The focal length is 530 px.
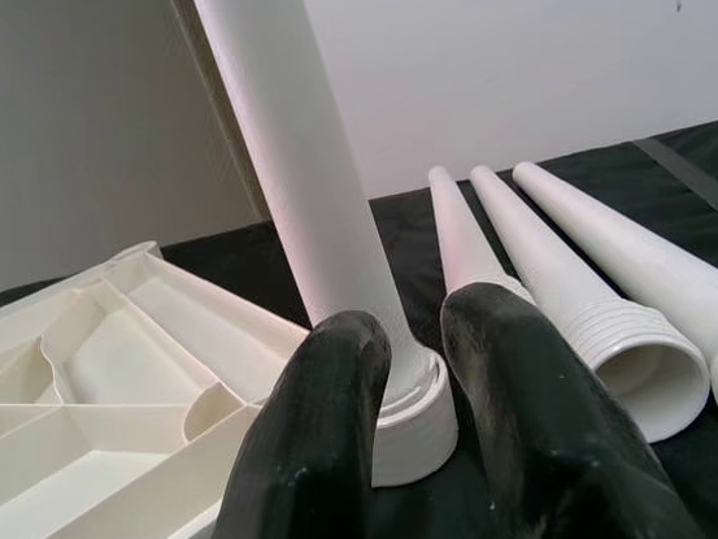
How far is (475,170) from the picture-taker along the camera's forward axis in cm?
59.7

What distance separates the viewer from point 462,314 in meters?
0.090

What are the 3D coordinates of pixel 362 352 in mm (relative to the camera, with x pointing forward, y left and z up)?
(79, -1, -12)

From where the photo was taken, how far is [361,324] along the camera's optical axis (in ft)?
0.291

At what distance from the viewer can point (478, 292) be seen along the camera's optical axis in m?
0.095

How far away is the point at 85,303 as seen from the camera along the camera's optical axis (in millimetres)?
394

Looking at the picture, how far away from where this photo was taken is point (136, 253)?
437 millimetres

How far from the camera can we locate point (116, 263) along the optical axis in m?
0.428

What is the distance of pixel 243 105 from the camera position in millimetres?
161

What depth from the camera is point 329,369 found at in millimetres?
71

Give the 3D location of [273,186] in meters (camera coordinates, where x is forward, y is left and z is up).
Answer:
(0.167, 0.027, 0.026)
